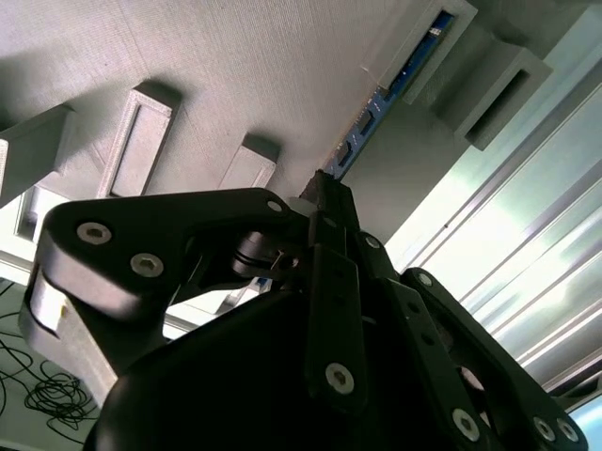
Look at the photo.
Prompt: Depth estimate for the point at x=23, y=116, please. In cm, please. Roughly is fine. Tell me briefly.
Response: The point at x=23, y=116 lies at roughly 16 cm from the camera.

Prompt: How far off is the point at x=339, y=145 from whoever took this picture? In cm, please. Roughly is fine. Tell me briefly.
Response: Looking through the camera, the point at x=339, y=145 is about 17 cm away.

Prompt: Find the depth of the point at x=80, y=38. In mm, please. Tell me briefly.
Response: The distance from the camera to the point at x=80, y=38 is 141 mm.

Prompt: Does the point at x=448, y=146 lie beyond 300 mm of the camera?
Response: No

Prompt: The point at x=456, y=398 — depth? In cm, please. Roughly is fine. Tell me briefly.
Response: In camera coordinates, the point at x=456, y=398 has a depth of 7 cm.

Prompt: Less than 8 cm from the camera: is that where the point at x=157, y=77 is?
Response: No

